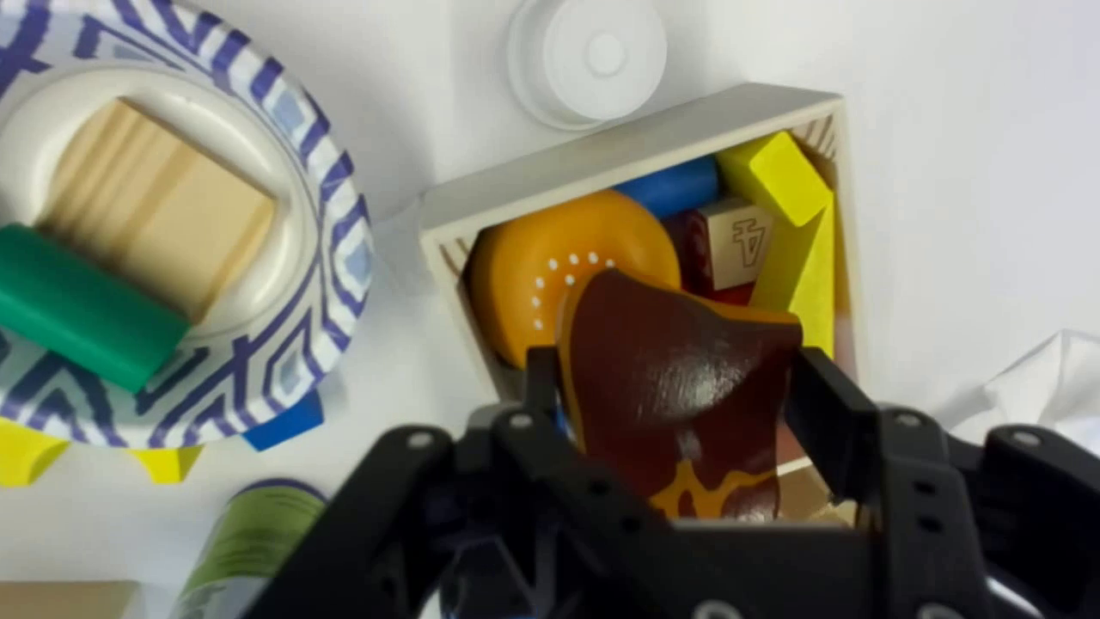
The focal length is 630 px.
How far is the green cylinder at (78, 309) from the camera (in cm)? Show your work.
True span ≈ 3.1 cm
Endpoints: (56, 353), (101, 265)
Apparent span = √((101 − 56)² + (353 − 265)²) = 99 px
Depth = focal length × true span / apparent span = 630 × 3.1 / 99 = 19.7 cm
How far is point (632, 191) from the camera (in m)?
0.21
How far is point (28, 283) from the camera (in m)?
0.20
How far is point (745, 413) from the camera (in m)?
0.16
